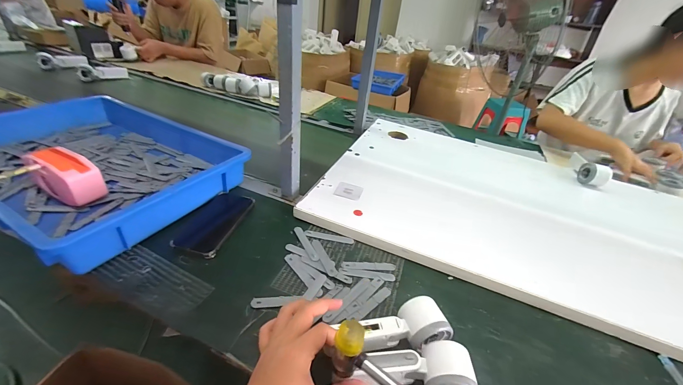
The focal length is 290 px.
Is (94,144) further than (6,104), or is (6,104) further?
(6,104)

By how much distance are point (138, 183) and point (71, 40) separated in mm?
1416

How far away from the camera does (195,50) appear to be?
65.27 inches

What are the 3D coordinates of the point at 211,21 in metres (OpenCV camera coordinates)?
(-0.720, -0.945, 1.591)

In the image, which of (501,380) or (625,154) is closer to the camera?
(501,380)

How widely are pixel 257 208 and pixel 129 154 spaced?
40.3 cm

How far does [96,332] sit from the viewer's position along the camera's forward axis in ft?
3.475

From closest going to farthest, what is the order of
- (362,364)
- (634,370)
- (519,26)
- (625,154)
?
1. (362,364)
2. (634,370)
3. (625,154)
4. (519,26)

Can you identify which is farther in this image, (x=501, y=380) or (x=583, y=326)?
(x=583, y=326)

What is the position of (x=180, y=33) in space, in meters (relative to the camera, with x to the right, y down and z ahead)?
(-0.942, -0.928, 1.684)

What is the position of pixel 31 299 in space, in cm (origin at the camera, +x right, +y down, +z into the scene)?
(-125.2, 43.3, 116.5)

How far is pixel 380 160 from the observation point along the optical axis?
825 millimetres

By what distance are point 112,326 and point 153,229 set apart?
2.925 ft

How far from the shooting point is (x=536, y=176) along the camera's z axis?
0.857 metres

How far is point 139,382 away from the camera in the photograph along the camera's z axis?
0.757 metres

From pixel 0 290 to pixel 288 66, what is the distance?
1457mm

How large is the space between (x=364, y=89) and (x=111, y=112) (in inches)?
31.02

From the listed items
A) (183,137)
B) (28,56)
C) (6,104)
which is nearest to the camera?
(183,137)

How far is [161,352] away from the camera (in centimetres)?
109.0

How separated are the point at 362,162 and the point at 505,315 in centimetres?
47.6

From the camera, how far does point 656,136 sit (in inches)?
41.66

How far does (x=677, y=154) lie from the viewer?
0.949 metres

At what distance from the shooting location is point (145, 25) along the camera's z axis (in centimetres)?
172.6
